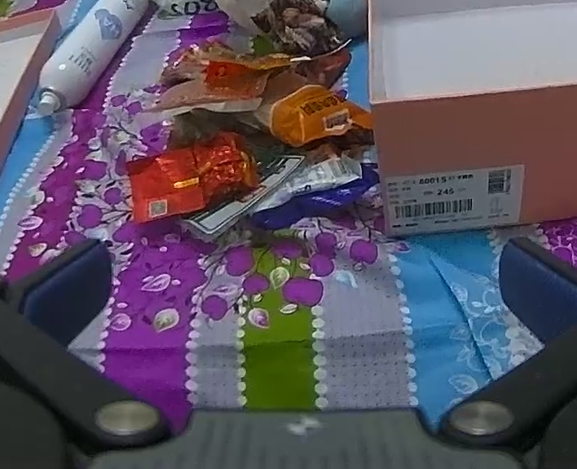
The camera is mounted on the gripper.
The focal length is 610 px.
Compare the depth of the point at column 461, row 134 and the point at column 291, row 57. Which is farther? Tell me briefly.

The point at column 291, row 57.

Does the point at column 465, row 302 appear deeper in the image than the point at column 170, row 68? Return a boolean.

false

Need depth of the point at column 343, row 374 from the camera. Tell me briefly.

That's 371 mm.

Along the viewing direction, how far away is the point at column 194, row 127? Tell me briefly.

481 mm.

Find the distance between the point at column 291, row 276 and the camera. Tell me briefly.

415 mm, roughly.

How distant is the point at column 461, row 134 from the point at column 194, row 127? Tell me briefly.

~223 mm

